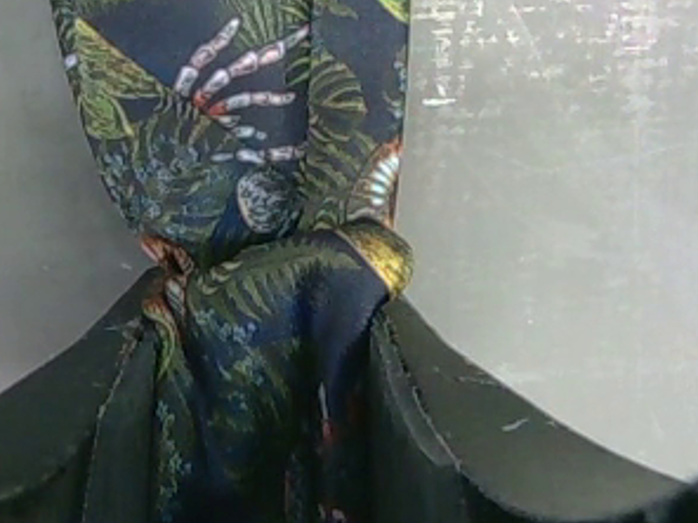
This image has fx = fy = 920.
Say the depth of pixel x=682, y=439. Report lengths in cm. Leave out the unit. 16.9
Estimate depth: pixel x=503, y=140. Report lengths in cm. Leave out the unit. 14.6
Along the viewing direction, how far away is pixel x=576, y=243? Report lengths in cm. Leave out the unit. 15.4
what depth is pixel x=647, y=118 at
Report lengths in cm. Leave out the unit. 14.7
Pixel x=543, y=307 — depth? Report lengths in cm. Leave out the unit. 15.7
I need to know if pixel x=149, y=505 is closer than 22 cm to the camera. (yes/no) yes
